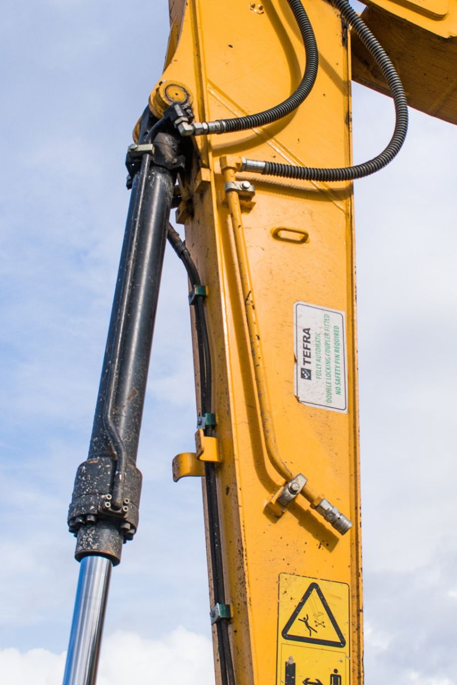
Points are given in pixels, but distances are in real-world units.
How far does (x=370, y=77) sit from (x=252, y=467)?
7.68 ft

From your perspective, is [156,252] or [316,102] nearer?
[156,252]

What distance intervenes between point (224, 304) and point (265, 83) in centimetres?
106

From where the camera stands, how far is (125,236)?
2999 mm

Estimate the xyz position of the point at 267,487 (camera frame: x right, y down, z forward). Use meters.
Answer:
(0.12, 0.45, 2.70)

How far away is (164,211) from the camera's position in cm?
305

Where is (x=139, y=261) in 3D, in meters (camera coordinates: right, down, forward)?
(-0.30, -0.27, 2.91)

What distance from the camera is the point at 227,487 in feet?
8.90

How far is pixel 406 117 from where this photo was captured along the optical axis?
11.2 feet

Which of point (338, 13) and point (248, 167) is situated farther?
point (338, 13)

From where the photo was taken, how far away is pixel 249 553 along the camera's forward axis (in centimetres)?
258

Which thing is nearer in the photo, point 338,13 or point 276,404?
point 276,404

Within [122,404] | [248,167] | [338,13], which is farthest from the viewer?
[338,13]

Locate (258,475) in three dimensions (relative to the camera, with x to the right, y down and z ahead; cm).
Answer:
(9, 41, 271)

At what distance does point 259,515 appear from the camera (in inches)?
104

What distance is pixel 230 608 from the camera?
8.51 ft

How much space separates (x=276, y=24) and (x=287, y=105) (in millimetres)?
613

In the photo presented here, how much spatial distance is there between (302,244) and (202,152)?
1.66ft

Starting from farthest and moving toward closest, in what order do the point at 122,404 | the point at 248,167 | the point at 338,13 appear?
1. the point at 338,13
2. the point at 248,167
3. the point at 122,404

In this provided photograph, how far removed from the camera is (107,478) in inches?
96.7

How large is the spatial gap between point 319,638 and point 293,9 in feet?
8.09

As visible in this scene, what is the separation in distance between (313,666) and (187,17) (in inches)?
98.2

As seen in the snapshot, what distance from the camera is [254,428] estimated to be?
9.08 ft
